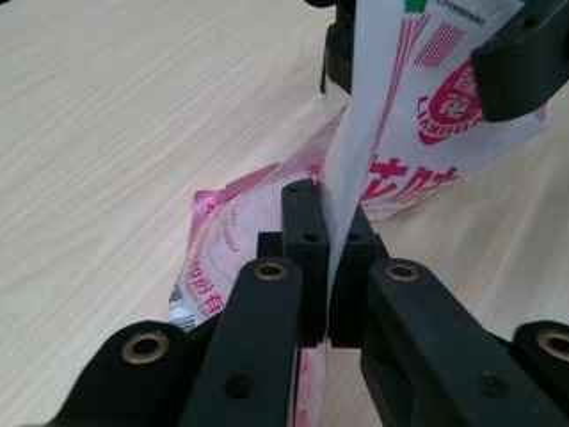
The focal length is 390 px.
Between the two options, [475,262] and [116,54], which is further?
[116,54]

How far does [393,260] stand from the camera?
0.08 m

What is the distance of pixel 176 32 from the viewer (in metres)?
0.38

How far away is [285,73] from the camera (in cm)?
32.5

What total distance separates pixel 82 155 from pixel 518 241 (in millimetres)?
288

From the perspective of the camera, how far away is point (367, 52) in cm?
6.5

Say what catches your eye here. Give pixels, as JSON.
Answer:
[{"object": "packet", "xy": [376, 169]}]

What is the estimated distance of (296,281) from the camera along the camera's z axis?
0.07 m

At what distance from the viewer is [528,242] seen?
0.703 feet

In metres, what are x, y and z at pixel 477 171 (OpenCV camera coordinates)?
(0.125, -0.027, 0.248)

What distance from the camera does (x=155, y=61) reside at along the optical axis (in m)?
0.35

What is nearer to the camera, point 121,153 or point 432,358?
point 432,358

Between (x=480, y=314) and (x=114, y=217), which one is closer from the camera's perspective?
(x=480, y=314)

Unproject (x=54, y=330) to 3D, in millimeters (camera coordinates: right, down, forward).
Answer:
(-118, 60, 198)

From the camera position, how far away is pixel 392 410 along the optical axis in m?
0.07

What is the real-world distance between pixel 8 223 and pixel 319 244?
0.791 feet

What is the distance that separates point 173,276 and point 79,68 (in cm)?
24.5

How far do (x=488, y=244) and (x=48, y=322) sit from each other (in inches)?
9.47
